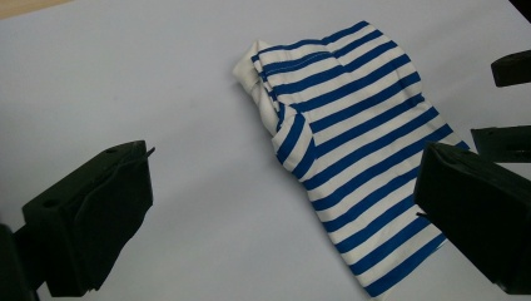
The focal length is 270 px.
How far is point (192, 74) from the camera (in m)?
0.245
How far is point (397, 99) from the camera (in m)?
0.240
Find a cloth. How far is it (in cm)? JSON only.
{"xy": [351, 121], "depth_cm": 23.2}
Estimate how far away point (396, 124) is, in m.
0.241
